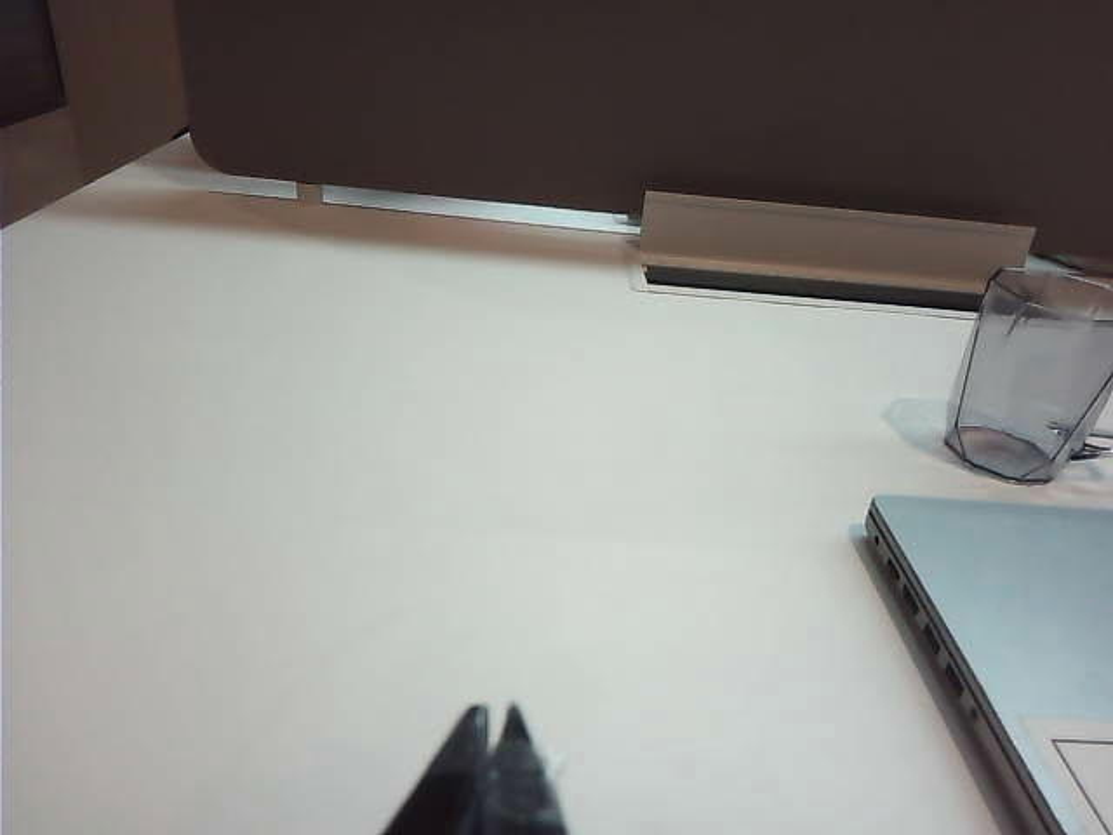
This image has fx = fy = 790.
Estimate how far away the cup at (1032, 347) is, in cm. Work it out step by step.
Actual size ~ 12.0 cm
Endpoints: (1025, 482), (1037, 270)
Size in the image = sqrt((1037 - 1025)**2 + (482 - 270)**2) = 212 px
Distance from the camera = focal length * actual size / size in the image = 790 * 12.0 / 212 = 44.7 cm
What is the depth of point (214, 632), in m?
0.295
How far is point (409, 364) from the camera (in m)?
0.499
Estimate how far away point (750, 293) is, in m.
0.682
